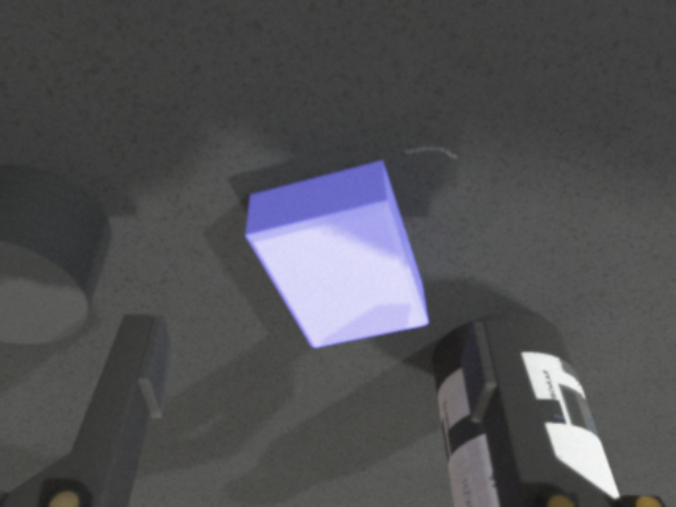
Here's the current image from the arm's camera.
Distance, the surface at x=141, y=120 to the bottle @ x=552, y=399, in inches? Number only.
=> 5.2
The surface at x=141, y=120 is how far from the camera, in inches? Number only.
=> 5.4
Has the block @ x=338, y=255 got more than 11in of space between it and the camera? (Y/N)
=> N
